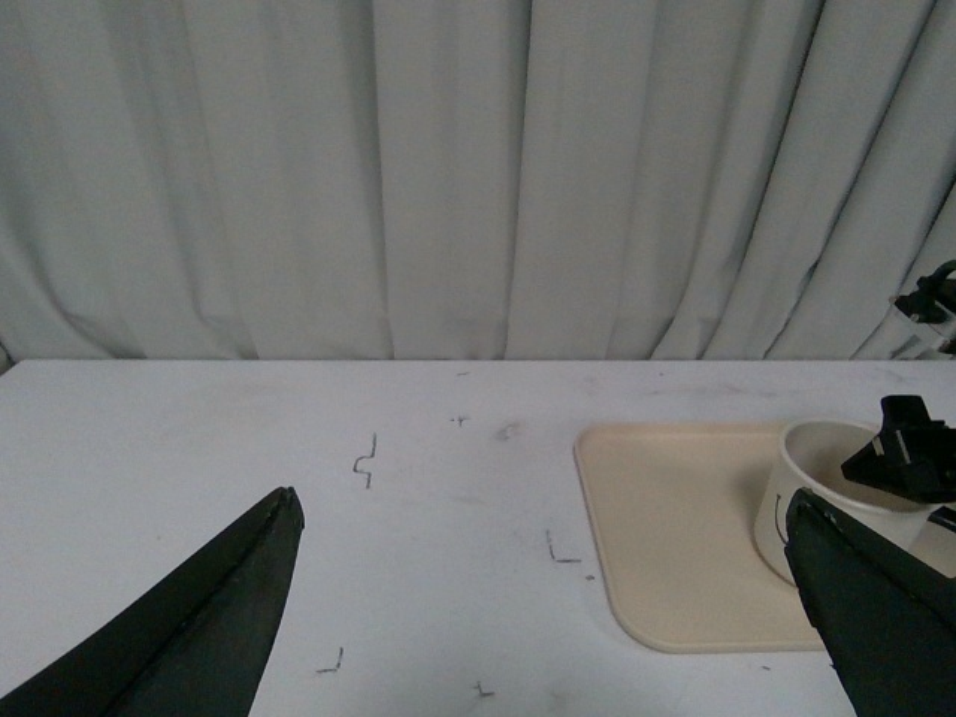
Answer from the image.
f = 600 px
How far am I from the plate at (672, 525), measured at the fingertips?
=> Approx. 37.8 centimetres.
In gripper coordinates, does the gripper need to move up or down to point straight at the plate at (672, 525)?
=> Down.
